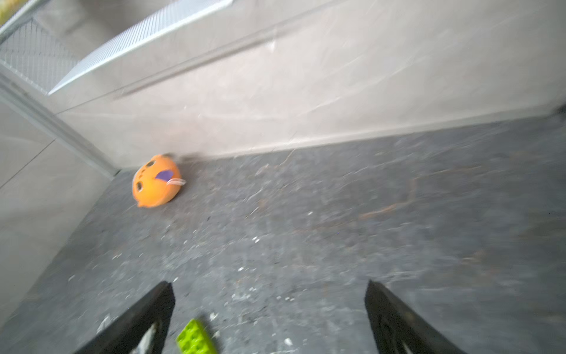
**Question:** How much reach is still needed along the approach axis to get level with the lime-green lego brick near (193, 341)? I need it in metres.
**Answer:** approx. 0.091 meters

**Question:** Is the lime-green lego brick near (193, 341) on the left or right of the gripper as seen in the photo?
**Answer:** left

**Question:** wrist camera: gripper needs up or down to point at the lime-green lego brick near (193, 341)?
**Answer:** down

